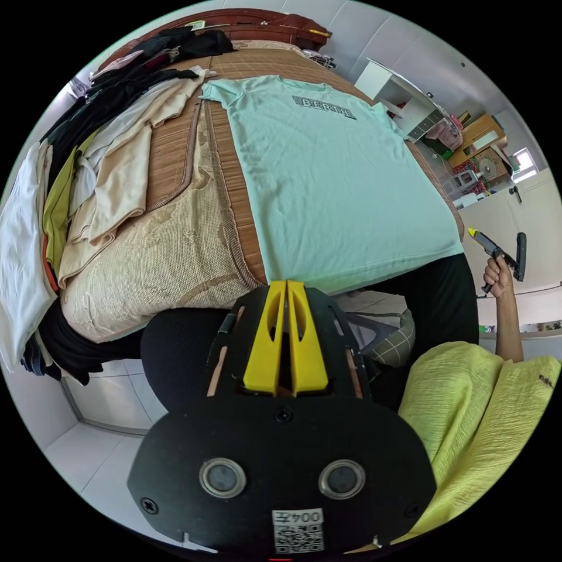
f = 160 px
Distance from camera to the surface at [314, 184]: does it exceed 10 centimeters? yes
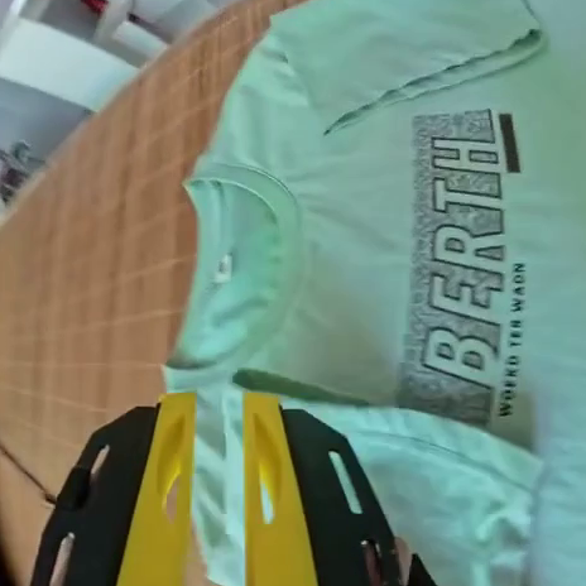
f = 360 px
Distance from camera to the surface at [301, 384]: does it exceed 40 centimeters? no
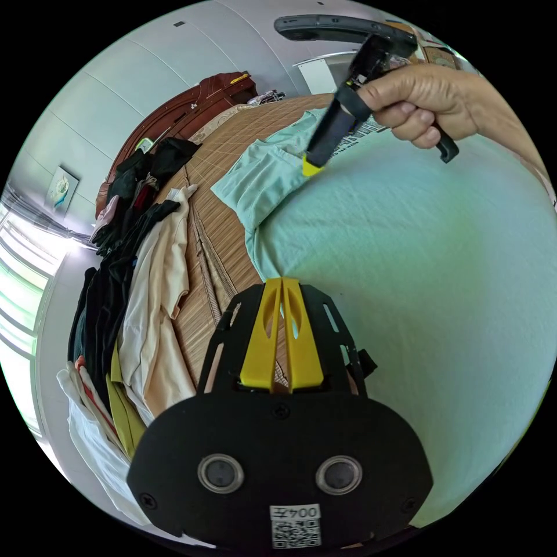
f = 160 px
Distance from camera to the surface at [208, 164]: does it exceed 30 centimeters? yes
